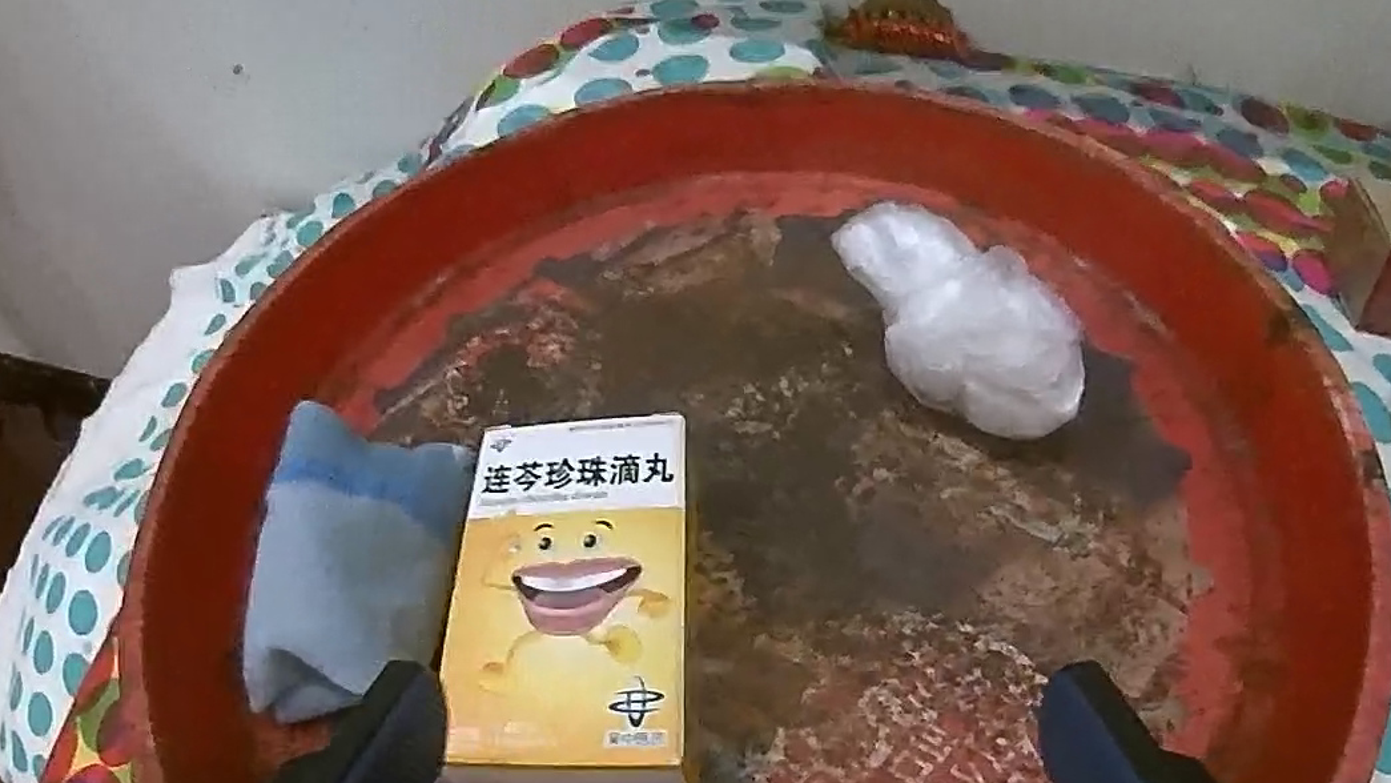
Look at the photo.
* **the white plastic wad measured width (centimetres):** 5
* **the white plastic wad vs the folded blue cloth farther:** white plastic wad
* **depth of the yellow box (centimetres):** 17
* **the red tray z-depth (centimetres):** 16
